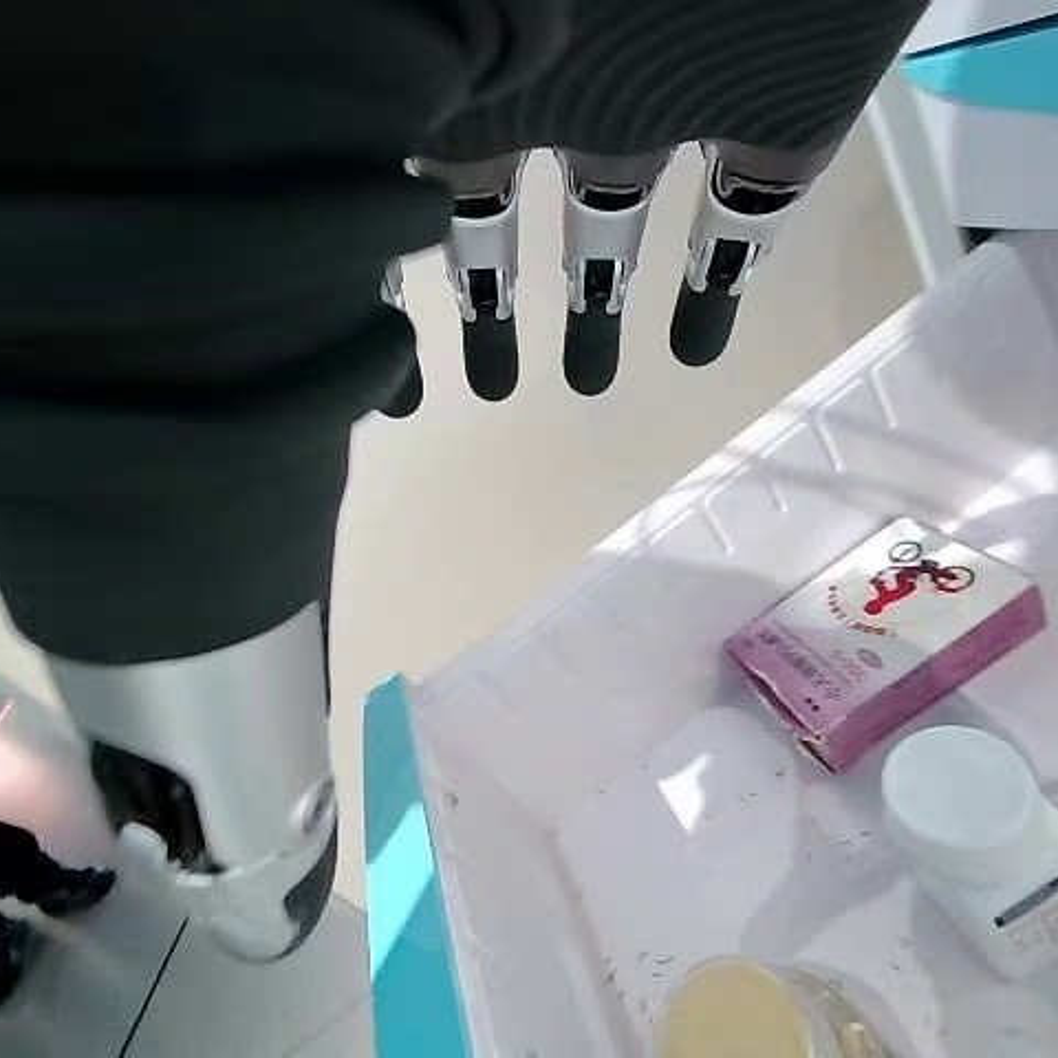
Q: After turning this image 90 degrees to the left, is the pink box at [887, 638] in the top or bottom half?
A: top
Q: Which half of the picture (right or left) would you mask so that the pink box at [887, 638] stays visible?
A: left
